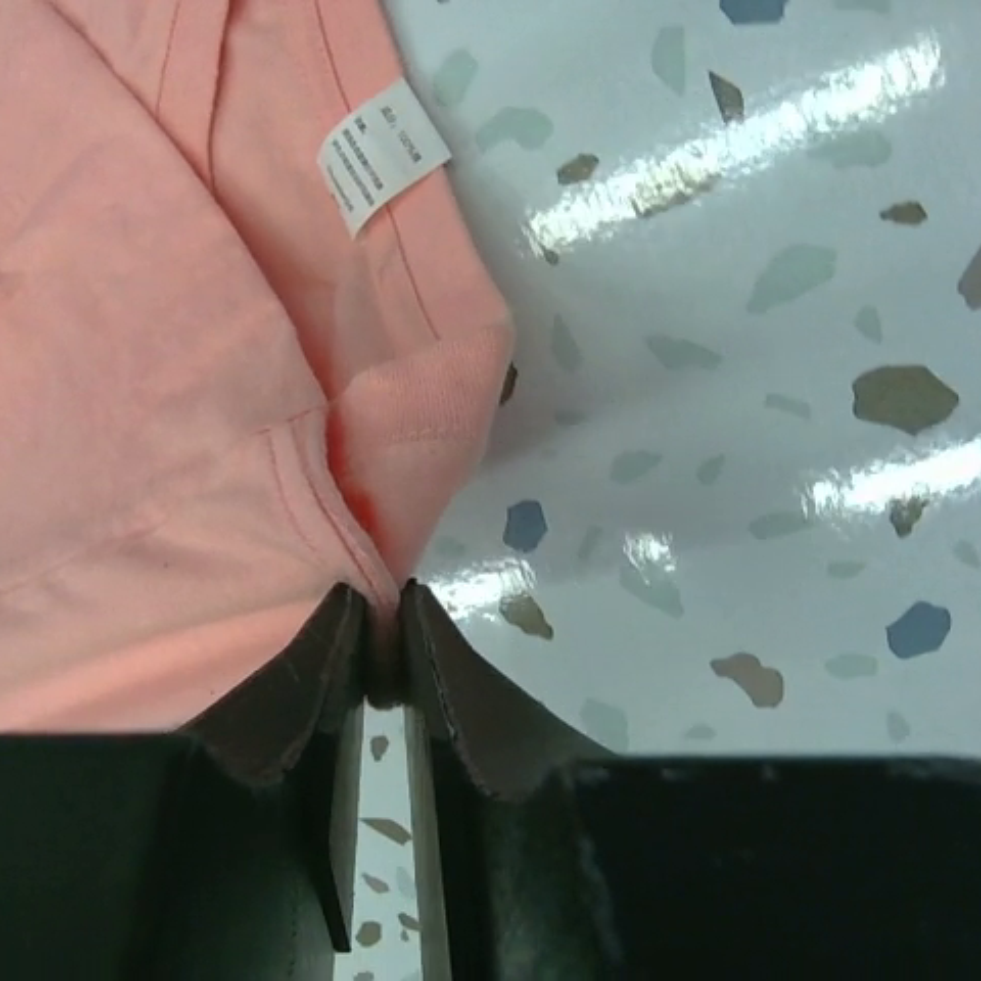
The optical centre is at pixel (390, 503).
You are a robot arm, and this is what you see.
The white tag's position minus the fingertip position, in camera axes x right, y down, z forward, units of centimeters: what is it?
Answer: (0.0, -10.9, 5.6)
